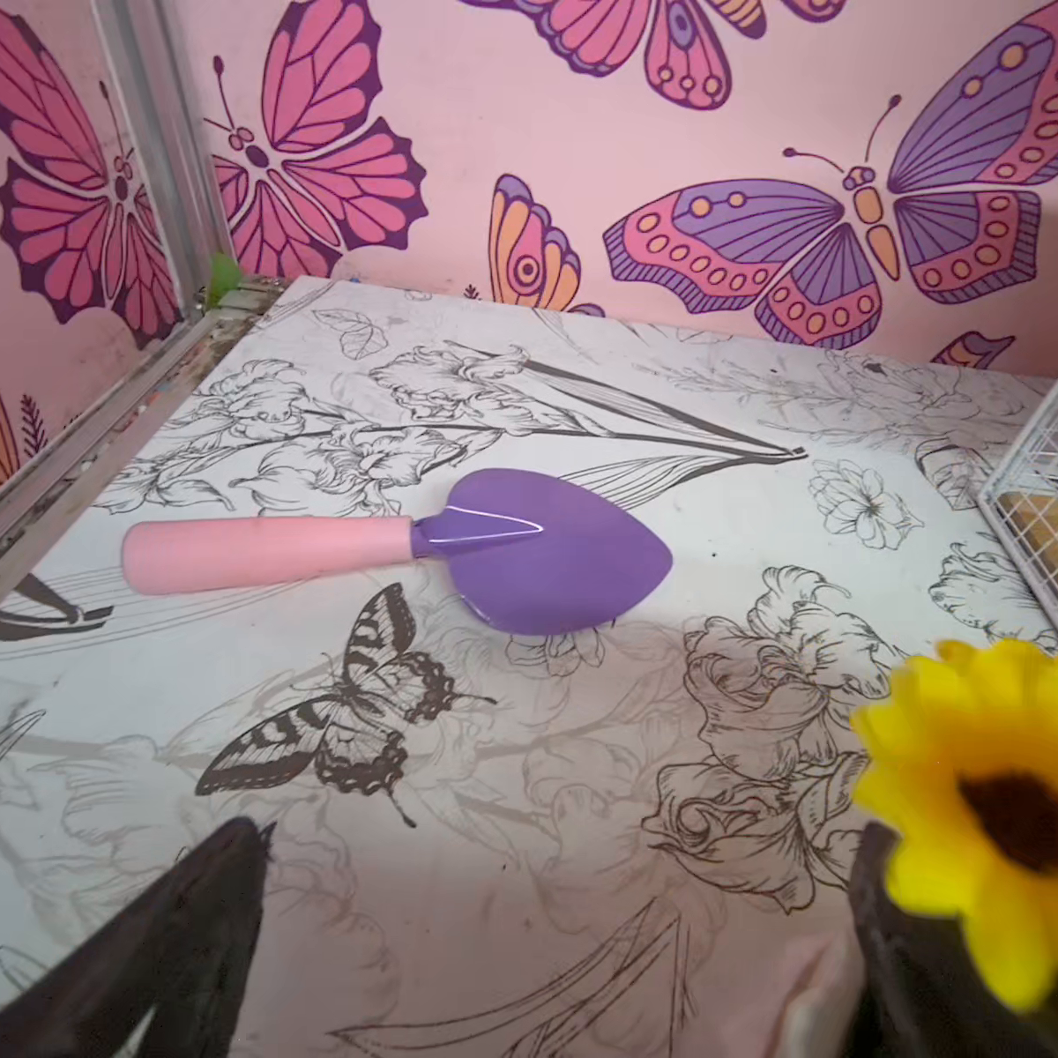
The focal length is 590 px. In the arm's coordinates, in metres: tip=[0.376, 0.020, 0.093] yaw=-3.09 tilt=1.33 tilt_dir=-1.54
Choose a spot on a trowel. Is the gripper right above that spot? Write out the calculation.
Trowel: at (474, 547)
Where the gripper would land: (526, 1001)
Offset right in the image ~ -0.028 m
Offset up in the image ~ 0.126 m
Image right, in the arm's axes = (cos(yaw), sin(yaw)) = (cos(-3.09), sin(-3.09)) = (-0.999, -0.052)
Image up, in the arm's axes = (-sin(yaw), cos(yaw)) = (0.052, -0.999)
Move = offset right * image right + offset up * image up = -0.028 * (-0.999, -0.052) + 0.126 * (0.052, -0.999) = (0.035, -0.124) m
Target = tip + move = (0.376, 0.020) + (0.035, -0.124) = (0.411, -0.104) m
Distance to move = sqrt(0.035**2 + (-0.124)**2) = 0.129 m
Lined up (within 0.02 m)? 0.129 >= 0.02, so no
